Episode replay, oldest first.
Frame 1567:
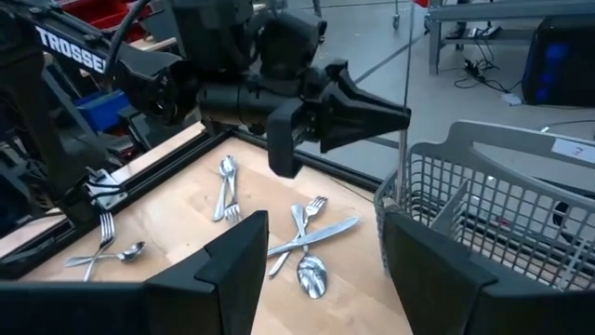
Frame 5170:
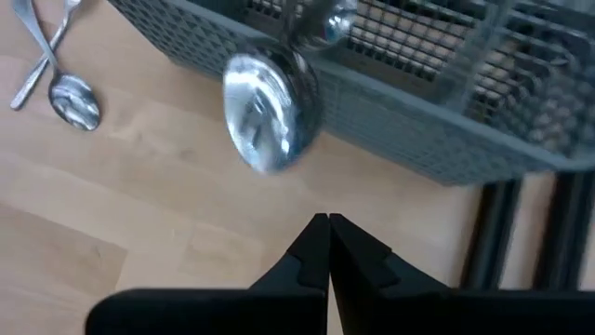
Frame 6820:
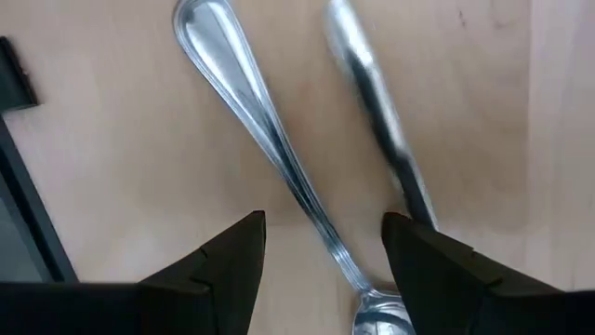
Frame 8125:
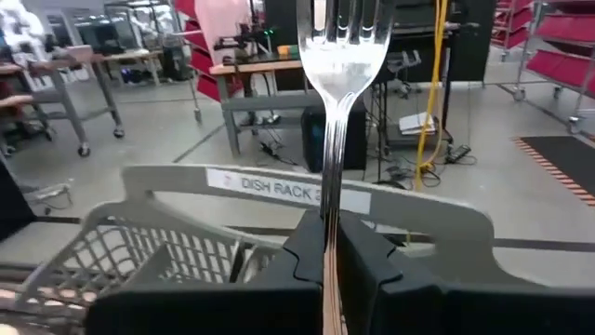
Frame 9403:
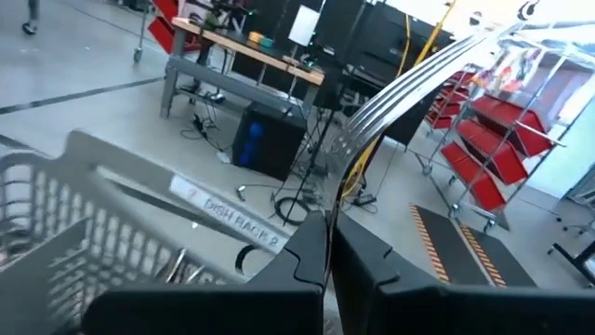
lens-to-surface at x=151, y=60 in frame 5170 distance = 29.7 cm
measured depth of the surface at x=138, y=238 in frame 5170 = 27.1 cm
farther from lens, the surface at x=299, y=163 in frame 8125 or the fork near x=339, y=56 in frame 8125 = the surface at x=299, y=163 in frame 8125
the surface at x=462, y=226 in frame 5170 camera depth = 25.3 cm
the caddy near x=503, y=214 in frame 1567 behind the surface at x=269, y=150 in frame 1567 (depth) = 7.1 cm
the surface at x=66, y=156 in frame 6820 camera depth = 11.6 cm
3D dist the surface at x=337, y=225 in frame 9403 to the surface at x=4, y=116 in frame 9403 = 253.3 cm
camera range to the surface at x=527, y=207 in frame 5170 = 25.1 cm
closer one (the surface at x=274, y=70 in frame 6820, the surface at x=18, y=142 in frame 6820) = the surface at x=274, y=70 in frame 6820
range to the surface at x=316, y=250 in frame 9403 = 7.3 cm
